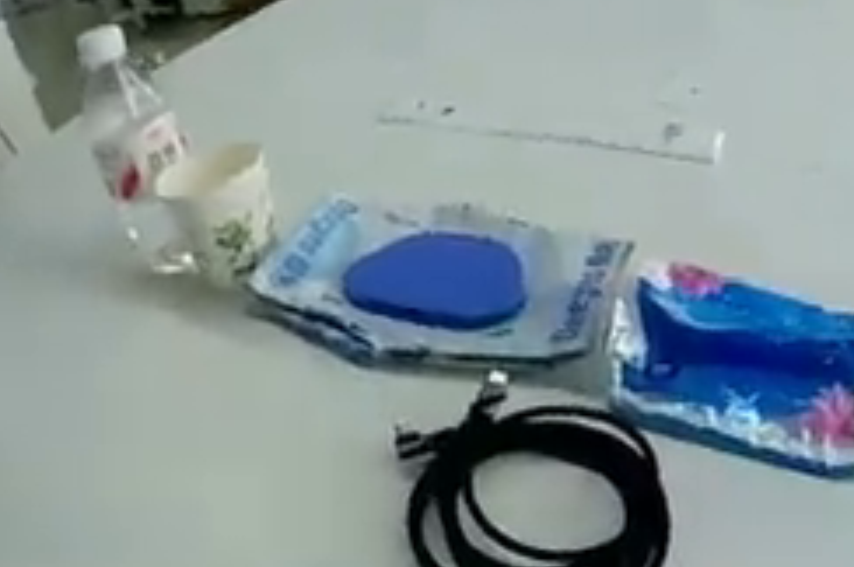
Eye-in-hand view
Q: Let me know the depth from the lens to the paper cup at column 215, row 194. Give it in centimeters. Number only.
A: 42.8
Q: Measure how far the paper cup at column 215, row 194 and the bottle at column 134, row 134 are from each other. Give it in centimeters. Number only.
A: 7.3
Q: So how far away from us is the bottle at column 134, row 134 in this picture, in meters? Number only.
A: 0.445
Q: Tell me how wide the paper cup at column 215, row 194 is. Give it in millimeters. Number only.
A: 58
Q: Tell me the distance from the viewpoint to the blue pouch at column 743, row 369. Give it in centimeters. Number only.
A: 31.7
